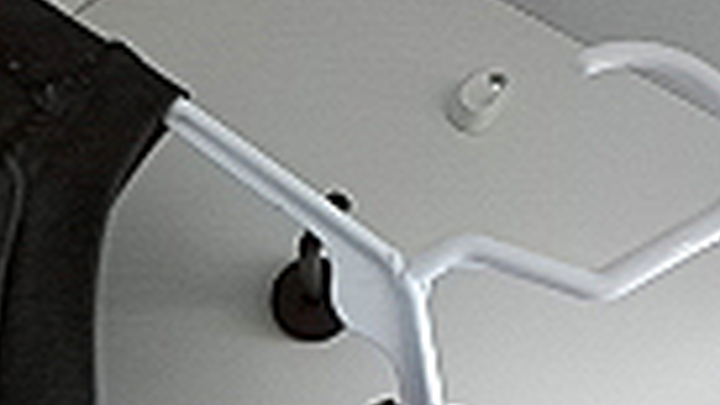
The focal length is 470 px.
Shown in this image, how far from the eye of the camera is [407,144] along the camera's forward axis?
0.27m

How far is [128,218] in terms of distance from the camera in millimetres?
240

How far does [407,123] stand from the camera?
27.9 cm

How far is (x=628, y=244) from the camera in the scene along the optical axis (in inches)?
10.28

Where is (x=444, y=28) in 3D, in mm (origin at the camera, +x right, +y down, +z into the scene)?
(53, -110, 309)

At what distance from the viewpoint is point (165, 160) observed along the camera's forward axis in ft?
0.84

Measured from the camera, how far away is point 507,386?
8.90 inches

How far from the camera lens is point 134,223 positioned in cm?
23.9

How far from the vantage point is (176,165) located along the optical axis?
0.25m

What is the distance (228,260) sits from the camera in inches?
9.25

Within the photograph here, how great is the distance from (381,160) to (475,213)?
0.06 metres

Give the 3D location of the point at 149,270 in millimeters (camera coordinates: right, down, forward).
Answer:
(-106, 35, 229)

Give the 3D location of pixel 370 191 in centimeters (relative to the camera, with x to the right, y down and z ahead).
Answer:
(0.5, -0.6, 25.9)

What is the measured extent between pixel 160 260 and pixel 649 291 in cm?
25.1

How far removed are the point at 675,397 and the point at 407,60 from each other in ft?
0.74

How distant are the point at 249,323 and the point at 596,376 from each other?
0.556 ft

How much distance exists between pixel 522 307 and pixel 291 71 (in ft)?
0.61

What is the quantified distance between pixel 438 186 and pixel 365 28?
116mm

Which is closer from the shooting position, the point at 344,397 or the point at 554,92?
the point at 344,397
